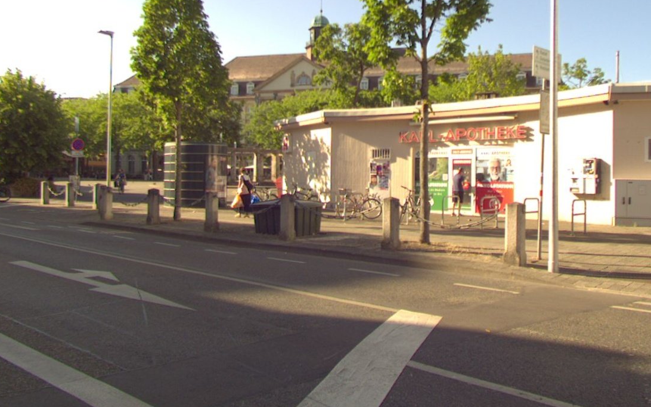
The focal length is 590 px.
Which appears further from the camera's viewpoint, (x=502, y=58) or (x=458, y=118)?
(x=502, y=58)

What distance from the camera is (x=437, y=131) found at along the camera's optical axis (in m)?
22.3

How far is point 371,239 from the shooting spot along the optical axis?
12.5 meters

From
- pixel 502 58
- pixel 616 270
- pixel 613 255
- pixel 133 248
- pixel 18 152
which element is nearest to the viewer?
pixel 616 270

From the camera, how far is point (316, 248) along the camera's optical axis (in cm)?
1205

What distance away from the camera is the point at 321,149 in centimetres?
2541

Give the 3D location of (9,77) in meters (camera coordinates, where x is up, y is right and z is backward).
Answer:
(7.49, -19.16, -36.44)

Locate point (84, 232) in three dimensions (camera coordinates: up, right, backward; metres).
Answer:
(-0.70, -6.09, -15.40)

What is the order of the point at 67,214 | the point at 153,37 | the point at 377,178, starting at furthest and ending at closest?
the point at 377,178
the point at 67,214
the point at 153,37

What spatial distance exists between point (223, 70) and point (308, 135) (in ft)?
28.1

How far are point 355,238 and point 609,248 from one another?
5060 mm

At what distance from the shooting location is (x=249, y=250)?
11861 mm

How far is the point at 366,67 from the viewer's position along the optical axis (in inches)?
1349

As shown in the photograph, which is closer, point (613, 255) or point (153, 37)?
point (613, 255)

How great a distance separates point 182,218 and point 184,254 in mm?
7824

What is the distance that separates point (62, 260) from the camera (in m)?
9.40

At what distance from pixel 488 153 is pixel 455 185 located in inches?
63.9

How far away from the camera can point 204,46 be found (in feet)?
60.4

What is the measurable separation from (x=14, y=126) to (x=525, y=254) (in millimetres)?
33624

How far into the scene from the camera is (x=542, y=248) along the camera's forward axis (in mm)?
11095

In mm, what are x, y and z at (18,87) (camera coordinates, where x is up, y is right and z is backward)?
(6809, -18532, -36242)

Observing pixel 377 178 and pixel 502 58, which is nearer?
pixel 377 178

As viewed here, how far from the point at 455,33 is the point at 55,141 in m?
30.8
